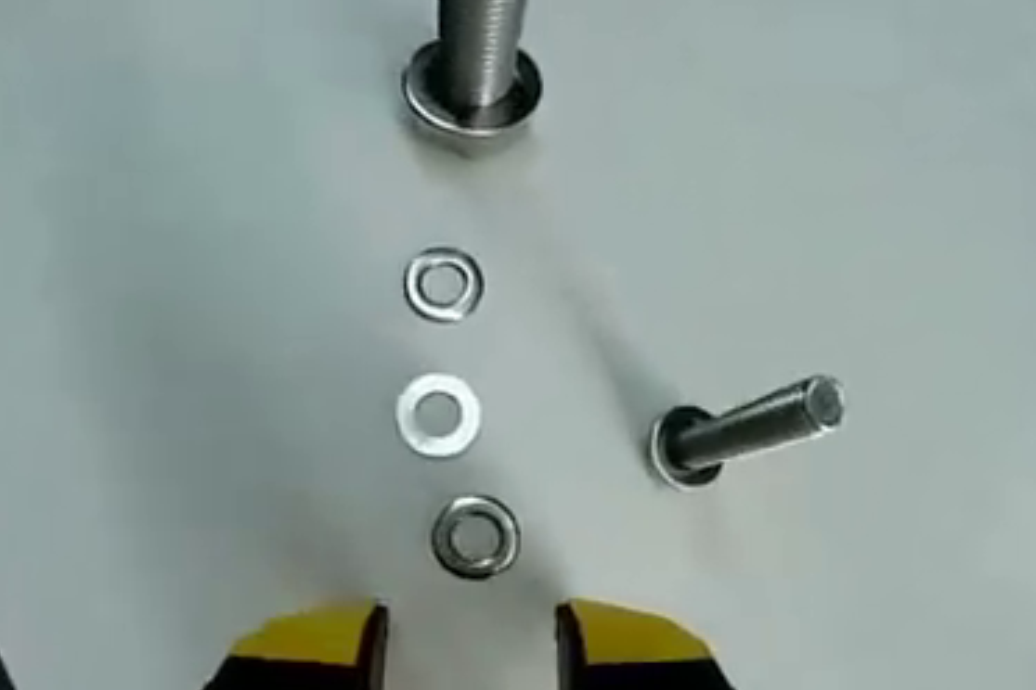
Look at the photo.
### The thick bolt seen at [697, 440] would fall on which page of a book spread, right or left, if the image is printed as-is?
right

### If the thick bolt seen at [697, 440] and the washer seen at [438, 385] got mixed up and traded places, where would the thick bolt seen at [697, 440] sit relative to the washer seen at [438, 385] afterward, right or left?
left

